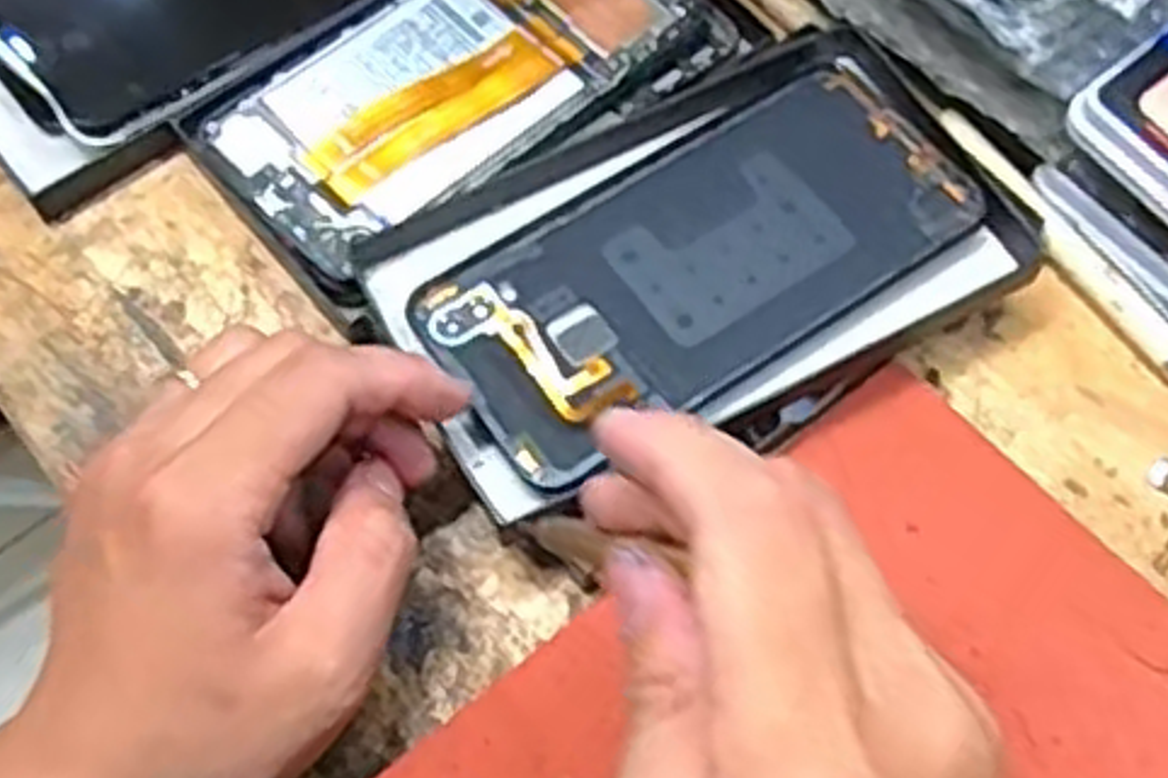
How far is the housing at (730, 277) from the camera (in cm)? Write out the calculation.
Opposite edges: (475, 412), (927, 135)
Physical size ≈ 15.2 cm
Apparent size = √((927 - 475)² + (412 - 135)²) = 530 px
Focal length ≈ 1370 px
Distance = focal length · physical size / apparent size = 1370 · 15.2 / 530 = 39.3 cm
